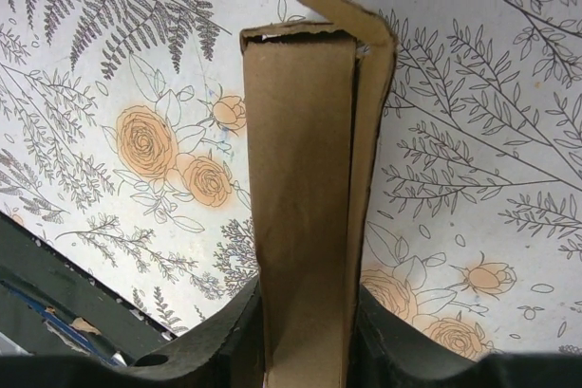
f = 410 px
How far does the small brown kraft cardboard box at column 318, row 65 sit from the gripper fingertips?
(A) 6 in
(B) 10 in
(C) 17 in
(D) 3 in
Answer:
D
